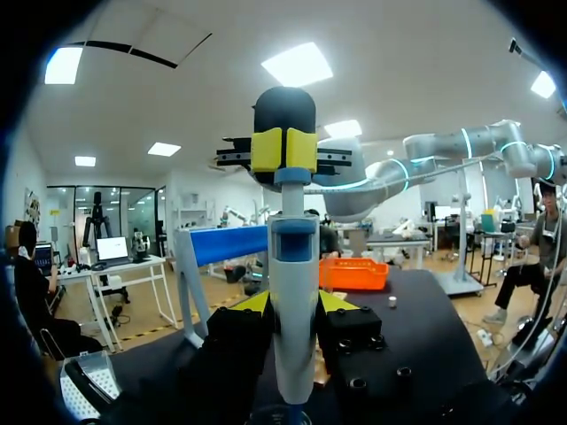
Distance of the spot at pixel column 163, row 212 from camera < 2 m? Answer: no
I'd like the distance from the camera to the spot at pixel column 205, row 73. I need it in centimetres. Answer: 137.8 cm
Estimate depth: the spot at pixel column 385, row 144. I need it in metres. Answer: 3.545 m
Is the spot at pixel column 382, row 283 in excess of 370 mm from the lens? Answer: yes
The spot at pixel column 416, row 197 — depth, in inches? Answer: 177.1 in
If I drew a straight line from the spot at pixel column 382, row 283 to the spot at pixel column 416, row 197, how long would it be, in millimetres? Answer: 5122 mm
